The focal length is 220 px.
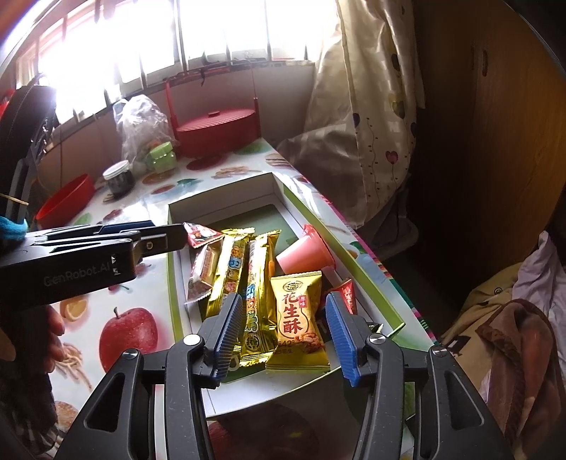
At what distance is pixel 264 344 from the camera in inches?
5.63

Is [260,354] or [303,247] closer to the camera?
[260,354]

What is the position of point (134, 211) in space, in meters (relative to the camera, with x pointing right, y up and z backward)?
(-0.263, 0.053, -0.323)

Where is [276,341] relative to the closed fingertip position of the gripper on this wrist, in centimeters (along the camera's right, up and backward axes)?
(-0.5, -3.6, -1.4)

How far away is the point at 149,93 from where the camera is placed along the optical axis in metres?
0.47

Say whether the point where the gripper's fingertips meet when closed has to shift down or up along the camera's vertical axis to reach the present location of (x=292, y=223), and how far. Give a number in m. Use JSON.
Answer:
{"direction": "up", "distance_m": 0.057}

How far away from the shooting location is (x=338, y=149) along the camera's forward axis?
0.58m

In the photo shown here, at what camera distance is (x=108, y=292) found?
0.654 ft

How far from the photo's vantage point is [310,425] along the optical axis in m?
0.11

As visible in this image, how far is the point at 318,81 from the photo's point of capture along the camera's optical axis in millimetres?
582

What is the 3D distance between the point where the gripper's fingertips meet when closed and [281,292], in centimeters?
2.3

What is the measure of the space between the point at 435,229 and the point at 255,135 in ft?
2.52

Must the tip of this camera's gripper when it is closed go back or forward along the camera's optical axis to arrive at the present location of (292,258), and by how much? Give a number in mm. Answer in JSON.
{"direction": "forward", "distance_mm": 55}

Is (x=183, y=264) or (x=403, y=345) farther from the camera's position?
(x=183, y=264)

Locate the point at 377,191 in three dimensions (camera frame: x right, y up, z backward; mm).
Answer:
(267, 137, -554)

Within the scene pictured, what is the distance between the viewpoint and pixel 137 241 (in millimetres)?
103

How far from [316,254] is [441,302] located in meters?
0.88

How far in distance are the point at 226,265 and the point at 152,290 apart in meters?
0.10

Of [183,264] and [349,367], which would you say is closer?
[349,367]

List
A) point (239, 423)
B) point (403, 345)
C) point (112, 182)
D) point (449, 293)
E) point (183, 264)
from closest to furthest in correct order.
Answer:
point (239, 423), point (403, 345), point (183, 264), point (112, 182), point (449, 293)

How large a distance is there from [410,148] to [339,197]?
0.27 m

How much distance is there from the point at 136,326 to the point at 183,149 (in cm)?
44.1

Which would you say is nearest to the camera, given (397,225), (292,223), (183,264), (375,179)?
(183,264)

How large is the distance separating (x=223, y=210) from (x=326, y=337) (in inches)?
8.24

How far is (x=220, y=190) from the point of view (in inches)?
10.63

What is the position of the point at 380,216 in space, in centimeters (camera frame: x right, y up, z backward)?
(30.3, 7.4, -61.8)

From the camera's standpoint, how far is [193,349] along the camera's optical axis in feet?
0.23
